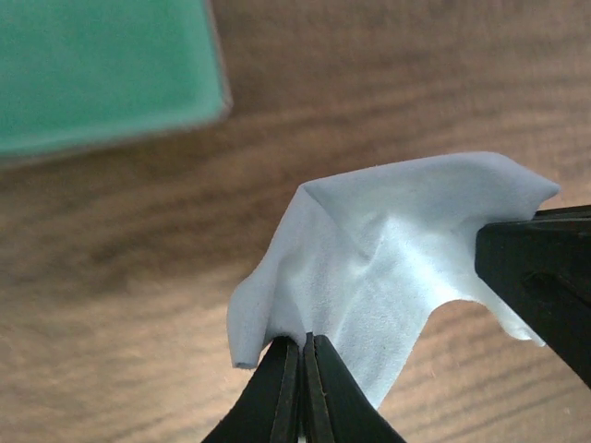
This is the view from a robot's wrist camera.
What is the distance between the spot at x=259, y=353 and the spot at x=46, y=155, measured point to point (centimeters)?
9.8 cm
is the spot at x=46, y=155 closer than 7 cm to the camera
no
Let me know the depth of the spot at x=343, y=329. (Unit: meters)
0.106 m
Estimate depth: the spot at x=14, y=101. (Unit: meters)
0.112 m
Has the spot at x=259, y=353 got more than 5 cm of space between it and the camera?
yes
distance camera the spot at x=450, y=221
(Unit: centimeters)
10.5 cm
